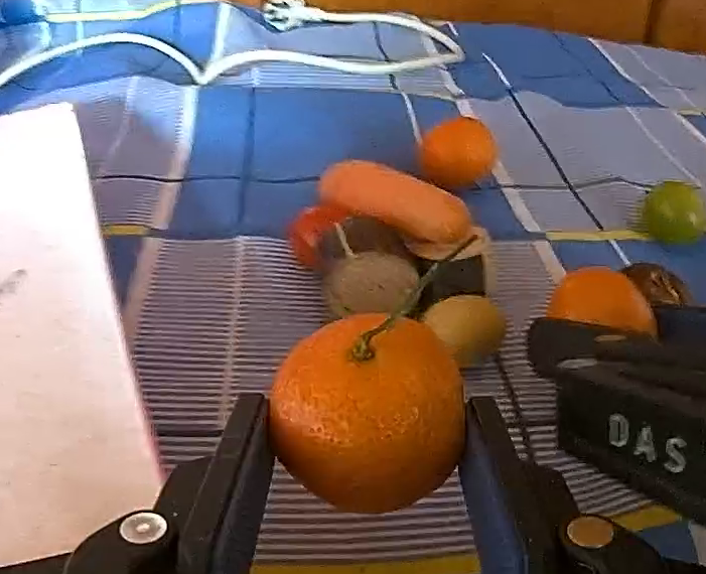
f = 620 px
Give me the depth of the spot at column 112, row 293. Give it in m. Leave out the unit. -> 0.180
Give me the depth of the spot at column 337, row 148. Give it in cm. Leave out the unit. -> 32.6
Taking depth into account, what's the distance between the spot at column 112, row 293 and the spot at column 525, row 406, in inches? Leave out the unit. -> 5.4
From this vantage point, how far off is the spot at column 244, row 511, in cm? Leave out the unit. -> 8.8
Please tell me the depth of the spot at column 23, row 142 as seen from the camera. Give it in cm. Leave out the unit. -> 28.5
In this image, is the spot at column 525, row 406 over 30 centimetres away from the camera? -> No.
